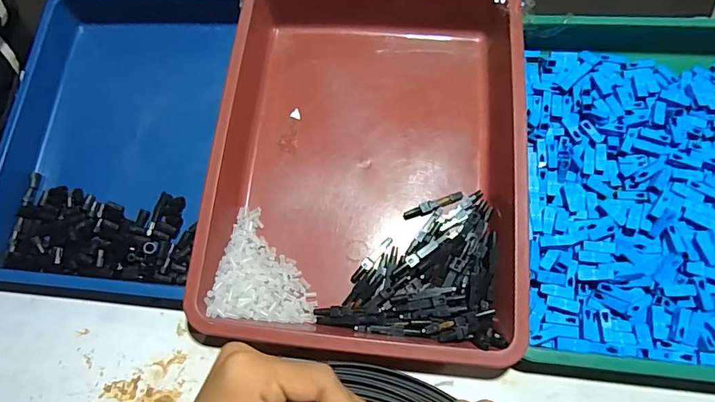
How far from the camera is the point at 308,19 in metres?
0.493

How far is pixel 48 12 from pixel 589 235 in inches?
22.82

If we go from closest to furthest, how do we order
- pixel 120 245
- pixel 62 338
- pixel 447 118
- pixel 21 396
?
pixel 21 396 < pixel 62 338 < pixel 120 245 < pixel 447 118

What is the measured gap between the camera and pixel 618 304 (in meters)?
0.378

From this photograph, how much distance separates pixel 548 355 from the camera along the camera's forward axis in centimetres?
35.0

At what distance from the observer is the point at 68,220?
0.426 metres

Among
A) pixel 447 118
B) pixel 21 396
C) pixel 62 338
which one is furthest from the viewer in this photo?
pixel 447 118

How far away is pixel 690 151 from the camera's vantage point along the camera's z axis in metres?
0.427

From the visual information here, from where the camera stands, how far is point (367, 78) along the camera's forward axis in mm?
476

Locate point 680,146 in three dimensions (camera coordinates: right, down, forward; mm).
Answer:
(282, -48, 429)

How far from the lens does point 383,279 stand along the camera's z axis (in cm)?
39.7

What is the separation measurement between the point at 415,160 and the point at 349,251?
10.9 centimetres

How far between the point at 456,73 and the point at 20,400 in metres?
0.486

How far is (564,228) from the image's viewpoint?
1.319 feet

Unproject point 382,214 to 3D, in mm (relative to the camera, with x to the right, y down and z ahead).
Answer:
(22, 13, 427)

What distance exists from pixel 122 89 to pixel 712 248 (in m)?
0.564

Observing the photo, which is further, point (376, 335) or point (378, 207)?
point (378, 207)

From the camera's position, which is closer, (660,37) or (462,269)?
(462,269)

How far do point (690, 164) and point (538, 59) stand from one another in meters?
0.162

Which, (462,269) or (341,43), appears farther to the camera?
(341,43)

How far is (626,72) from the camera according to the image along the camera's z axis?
459 mm

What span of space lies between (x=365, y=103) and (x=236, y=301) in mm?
233

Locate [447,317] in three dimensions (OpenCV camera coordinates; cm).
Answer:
(7.1, 9.3, 37.2)
